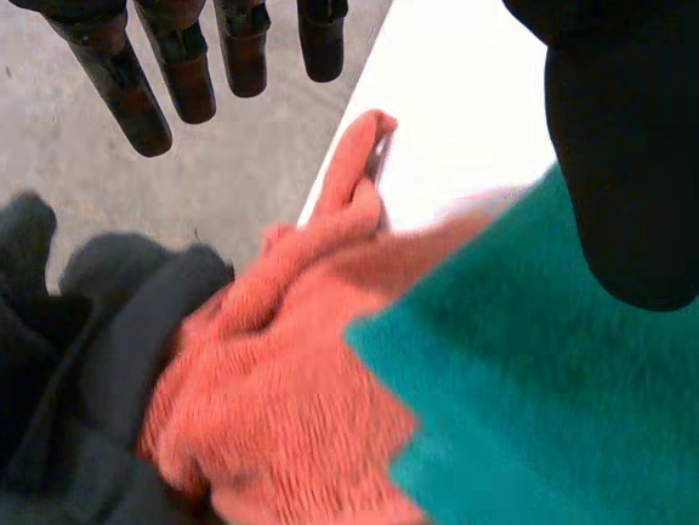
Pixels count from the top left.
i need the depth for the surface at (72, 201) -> approx. 47 cm
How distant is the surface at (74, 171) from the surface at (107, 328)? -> approx. 31 cm
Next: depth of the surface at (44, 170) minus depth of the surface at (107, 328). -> approx. 23 cm
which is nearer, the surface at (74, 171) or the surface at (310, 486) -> the surface at (310, 486)
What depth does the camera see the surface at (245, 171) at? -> approx. 53 cm
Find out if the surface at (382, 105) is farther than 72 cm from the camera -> no
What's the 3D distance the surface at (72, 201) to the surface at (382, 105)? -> approx. 32 cm
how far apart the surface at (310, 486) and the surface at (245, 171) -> approx. 45 cm
